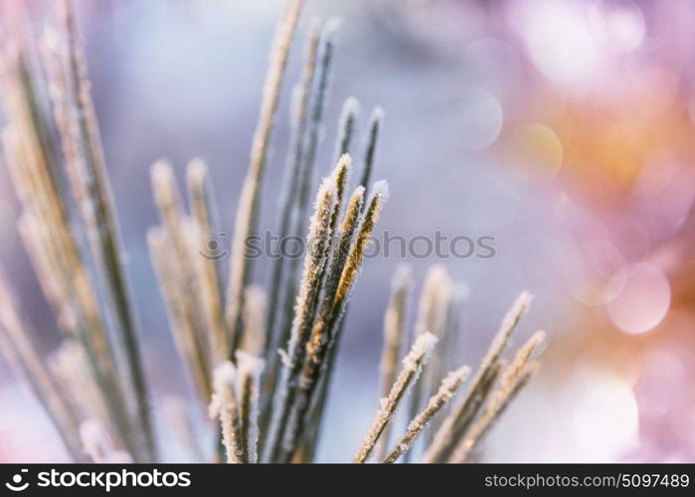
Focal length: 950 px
Prompt: Depth check: is the pine needle located at (304, 309) in front of the point at (178, 308) from the camera's point of view?
Response: Yes.

Prompt: Depth check: is the point at (315, 294) in front of the point at (285, 284) from the camera's point of view?
Response: Yes.

Prompt: What's the 3D distance the point at (53, 186) to the frost-covered pine needle located at (293, 178)? Round it.
Response: 1 in.

Prompt: In this picture, how far from the camera is the frost-covered pine needle located at (293, 178)? Round it.
Response: 4 in.

Prompt: Depth of the point at (53, 186) from the viewer? Round it.
Response: 4 in.

